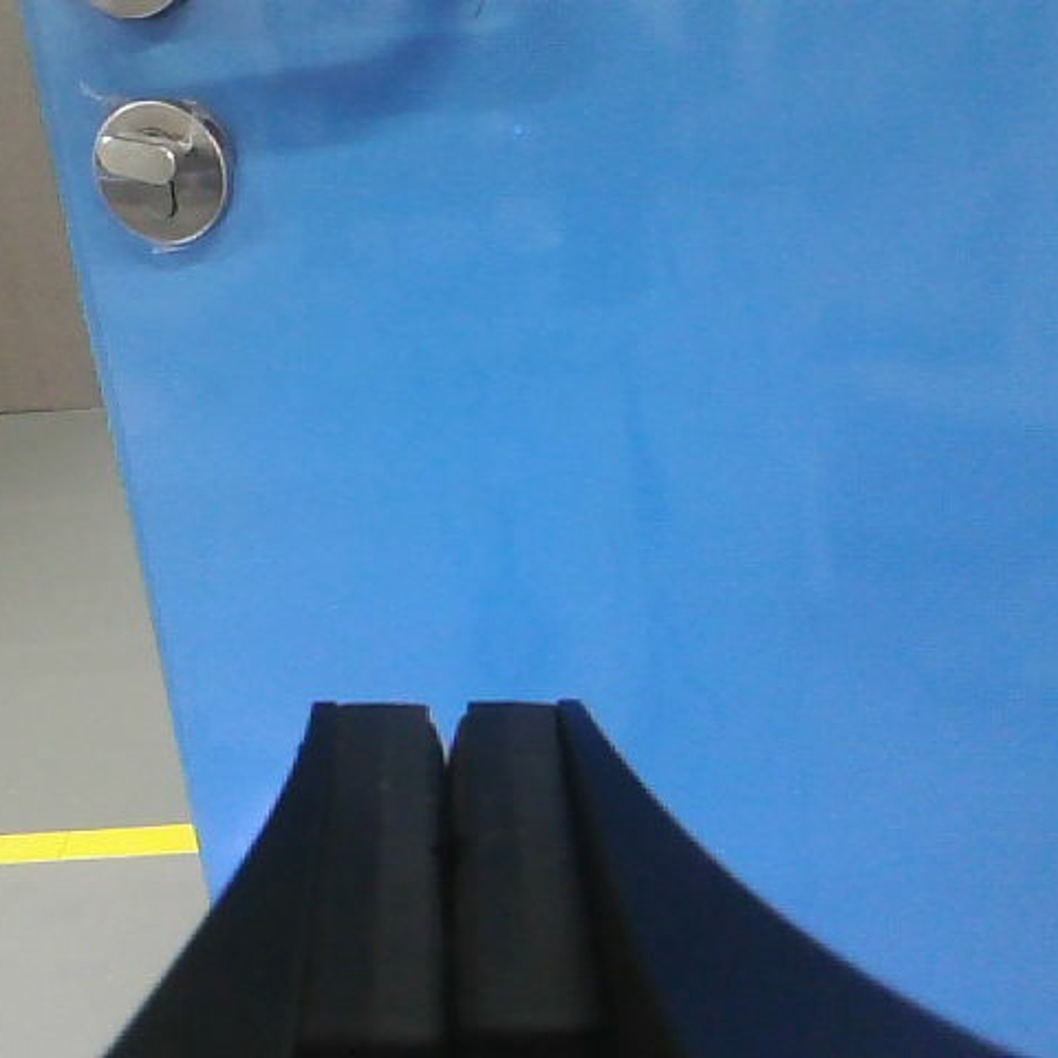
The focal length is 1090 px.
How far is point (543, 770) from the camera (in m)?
0.100
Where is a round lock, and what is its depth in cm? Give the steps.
Location: (162, 153)
Opposite edges: (162, 102), (162, 245)
Apparent size = 245 - 102 = 143 px
Physical size ≈ 5.1 cm
Depth = focal length × physical size / apparent size = 1090 × 5.1 / 143 = 38.9 cm
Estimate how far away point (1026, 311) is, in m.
0.392
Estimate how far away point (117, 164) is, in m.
0.390
